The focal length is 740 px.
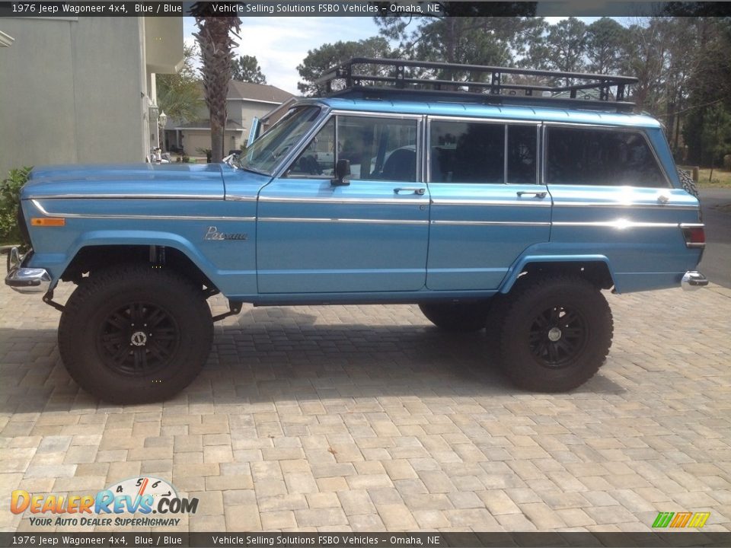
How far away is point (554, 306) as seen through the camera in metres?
5.64

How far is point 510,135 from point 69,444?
12.3 ft

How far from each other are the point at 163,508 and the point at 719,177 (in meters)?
37.9

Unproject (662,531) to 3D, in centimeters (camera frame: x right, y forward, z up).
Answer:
(152, 380, -132)

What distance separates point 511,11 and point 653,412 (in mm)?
16963

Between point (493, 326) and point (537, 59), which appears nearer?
point (493, 326)

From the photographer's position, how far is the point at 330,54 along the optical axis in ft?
143

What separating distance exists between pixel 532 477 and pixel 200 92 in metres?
44.9

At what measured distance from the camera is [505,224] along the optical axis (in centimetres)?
547

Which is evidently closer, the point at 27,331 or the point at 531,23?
the point at 27,331

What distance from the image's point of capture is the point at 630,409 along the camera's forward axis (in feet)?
18.0

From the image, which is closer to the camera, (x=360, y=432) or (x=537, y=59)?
(x=360, y=432)

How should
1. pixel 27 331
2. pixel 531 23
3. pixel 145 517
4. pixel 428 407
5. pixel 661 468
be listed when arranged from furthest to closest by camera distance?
pixel 531 23 > pixel 27 331 > pixel 428 407 > pixel 661 468 > pixel 145 517

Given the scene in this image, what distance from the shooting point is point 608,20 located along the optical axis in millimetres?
32375

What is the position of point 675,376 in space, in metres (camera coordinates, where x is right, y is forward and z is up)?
(2.63, 6.29, -0.87)

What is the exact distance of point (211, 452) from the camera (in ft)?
14.5

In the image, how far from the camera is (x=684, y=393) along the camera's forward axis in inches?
231

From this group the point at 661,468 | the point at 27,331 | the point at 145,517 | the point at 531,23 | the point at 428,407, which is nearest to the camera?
the point at 145,517

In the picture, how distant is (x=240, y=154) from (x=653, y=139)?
333cm

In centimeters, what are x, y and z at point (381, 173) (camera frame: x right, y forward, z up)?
(12, 543, 73)

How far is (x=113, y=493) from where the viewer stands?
12.7 feet

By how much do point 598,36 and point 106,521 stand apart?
34100mm

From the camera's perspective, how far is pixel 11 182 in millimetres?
10539
